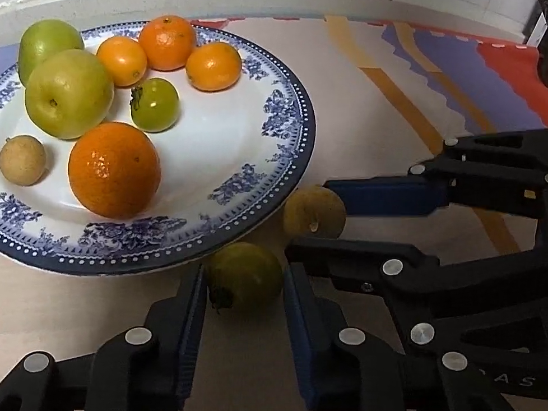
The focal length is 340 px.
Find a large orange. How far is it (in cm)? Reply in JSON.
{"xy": [113, 167], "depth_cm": 12.6}
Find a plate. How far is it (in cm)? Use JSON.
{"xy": [135, 255], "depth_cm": 12.6}
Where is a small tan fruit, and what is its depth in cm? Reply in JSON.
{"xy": [22, 160], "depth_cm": 14.0}
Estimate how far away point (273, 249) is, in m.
0.147
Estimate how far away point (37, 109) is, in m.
0.149
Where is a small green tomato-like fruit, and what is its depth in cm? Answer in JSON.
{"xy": [154, 104], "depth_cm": 17.3}
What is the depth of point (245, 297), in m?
0.115
